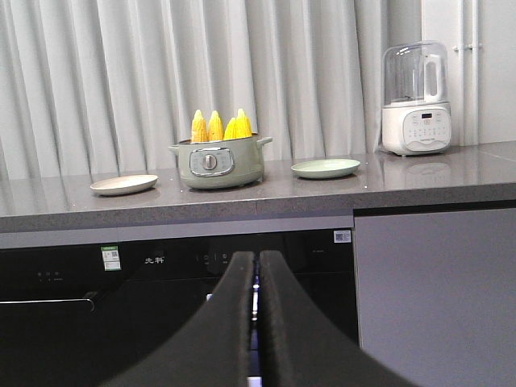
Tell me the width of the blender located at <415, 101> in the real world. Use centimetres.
roughly 22.0 cm
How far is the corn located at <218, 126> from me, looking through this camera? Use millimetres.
roughly 1220 mm
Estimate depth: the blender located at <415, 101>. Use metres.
roughly 1.316 m
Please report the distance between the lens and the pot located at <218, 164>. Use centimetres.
roughly 103.6 cm
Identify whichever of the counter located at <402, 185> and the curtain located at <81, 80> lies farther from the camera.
the curtain
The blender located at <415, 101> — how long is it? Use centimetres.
roughly 36.1 cm
